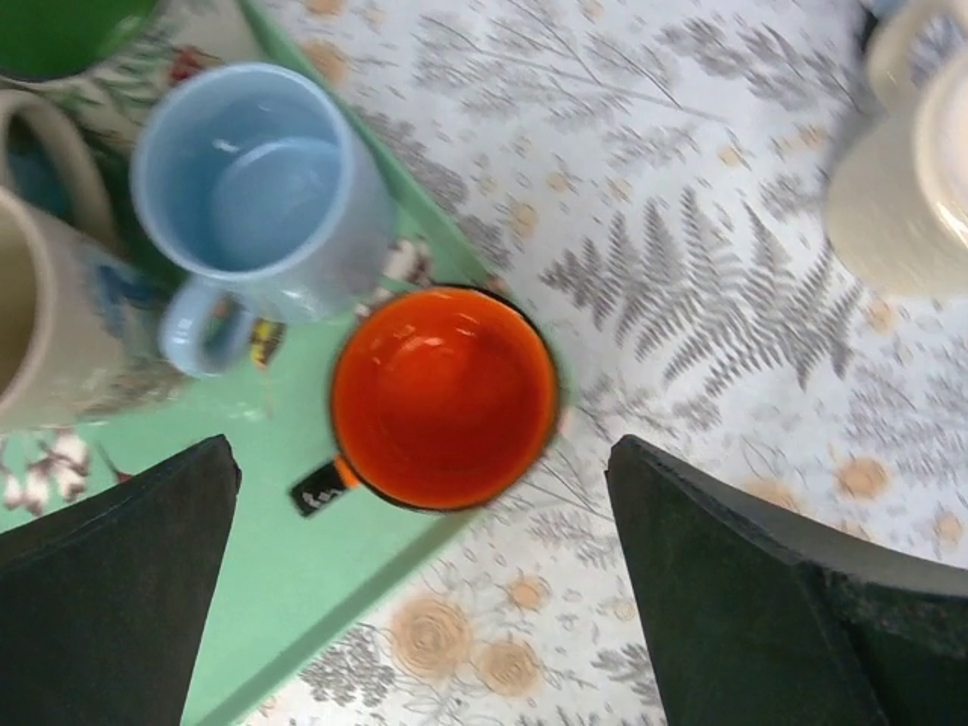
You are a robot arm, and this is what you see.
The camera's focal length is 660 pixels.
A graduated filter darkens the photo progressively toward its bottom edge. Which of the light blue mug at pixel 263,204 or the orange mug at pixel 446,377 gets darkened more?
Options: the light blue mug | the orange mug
the orange mug
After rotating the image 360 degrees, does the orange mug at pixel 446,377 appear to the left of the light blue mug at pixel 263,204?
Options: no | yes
no
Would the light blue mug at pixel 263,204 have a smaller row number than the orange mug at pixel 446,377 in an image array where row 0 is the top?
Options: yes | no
yes
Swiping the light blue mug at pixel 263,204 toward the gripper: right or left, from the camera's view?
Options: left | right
right
